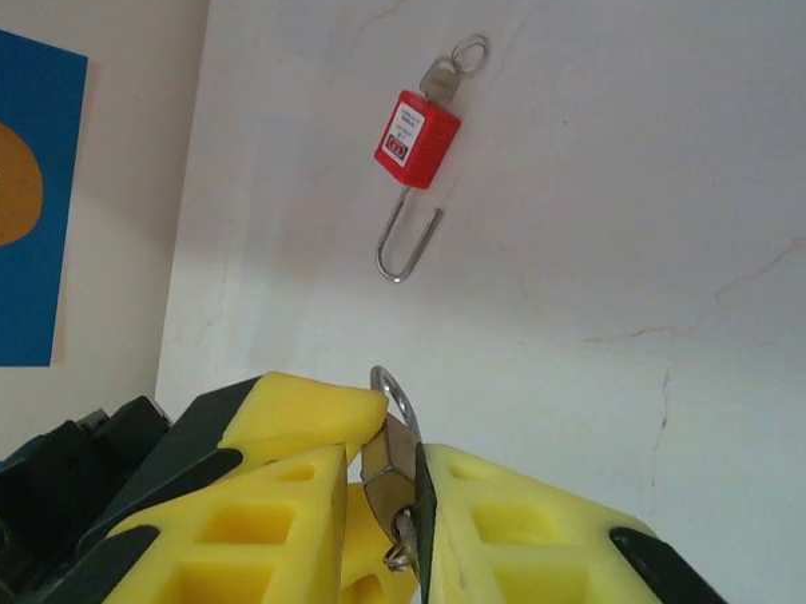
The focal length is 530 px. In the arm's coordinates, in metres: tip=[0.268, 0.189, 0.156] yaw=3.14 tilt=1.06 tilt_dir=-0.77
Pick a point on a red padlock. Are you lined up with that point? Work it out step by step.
Red padlock: pixel (416, 139)
Going straight down, the gripper lands at: (713, 429)
Gap right in the picture: about -0.127 m
Gap up in the picture: about 0.150 m
Picture right, in the arm's axes = (cos(yaw), sin(yaw)) = (cos(3.14), sin(3.14)) = (-1.000, 0.002)
Picture up, in the arm's axes = (-sin(yaw), cos(yaw)) = (-0.002, -1.000)
Move = gap right * picture right + gap up * picture up = -0.127 * (-1.000, 0.002) + 0.150 * (-0.002, -1.000) = (0.127, -0.150) m
Goal = tip + move = (0.268, 0.189) + (0.127, -0.150) = (0.395, 0.039) m
Length of the move = sqrt(0.127^2 + (-0.150)^2) = 0.197 m
Lined up (within 0.02 m)? 0.197 >= 0.02, so no
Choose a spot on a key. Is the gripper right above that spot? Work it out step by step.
Key: pixel (440, 80)
Going straight down, the gripper lands at: (713, 429)
Gap right in the picture: about -0.113 m
Gap up in the picture: about 0.182 m
Picture right, in the arm's axes = (cos(yaw), sin(yaw)) = (cos(3.14), sin(3.14)) = (-1.000, 0.002)
Picture up, in the arm's axes = (-sin(yaw), cos(yaw)) = (-0.002, -1.000)
Move = gap right * picture right + gap up * picture up = -0.113 * (-1.000, 0.002) + 0.182 * (-0.002, -1.000) = (0.113, -0.182) m
Goal = tip + move = (0.268, 0.189) + (0.113, -0.182) = (0.381, 0.007) m
Length of the move = sqrt(0.113^2 + (-0.182)^2) = 0.214 m
Lined up (within 0.02 m)? 0.214 >= 0.02, so no
